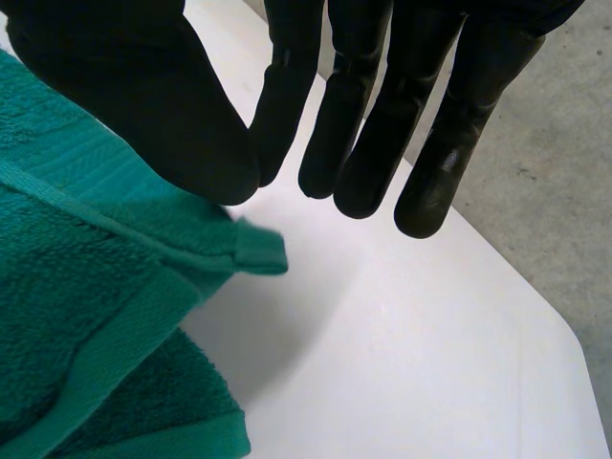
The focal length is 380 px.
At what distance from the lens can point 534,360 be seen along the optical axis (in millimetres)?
443

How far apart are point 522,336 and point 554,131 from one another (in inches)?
10.98

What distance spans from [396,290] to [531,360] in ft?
0.69

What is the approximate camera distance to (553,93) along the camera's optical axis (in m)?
0.50

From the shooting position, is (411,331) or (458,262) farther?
(458,262)

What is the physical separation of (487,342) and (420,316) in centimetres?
10.0

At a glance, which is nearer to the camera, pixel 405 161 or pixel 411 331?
pixel 411 331

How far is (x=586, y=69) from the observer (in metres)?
0.47

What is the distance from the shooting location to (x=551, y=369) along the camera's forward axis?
457 millimetres

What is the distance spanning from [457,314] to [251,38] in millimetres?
489

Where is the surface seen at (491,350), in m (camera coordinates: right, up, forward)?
(0.206, -0.135, 0.407)

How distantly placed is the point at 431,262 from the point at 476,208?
0.19m

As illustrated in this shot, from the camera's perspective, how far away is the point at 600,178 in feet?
1.64

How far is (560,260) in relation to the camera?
21.79 inches

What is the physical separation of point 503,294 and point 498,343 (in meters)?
0.11

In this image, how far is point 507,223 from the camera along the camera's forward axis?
1.882ft

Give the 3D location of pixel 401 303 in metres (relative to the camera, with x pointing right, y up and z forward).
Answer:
(0.097, -0.076, 0.369)

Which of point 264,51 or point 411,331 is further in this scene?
point 264,51

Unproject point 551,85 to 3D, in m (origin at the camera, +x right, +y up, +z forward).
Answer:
(0.331, 0.187, 0.496)

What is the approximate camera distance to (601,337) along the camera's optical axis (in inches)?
21.87

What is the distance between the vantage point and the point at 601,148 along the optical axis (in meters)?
0.49
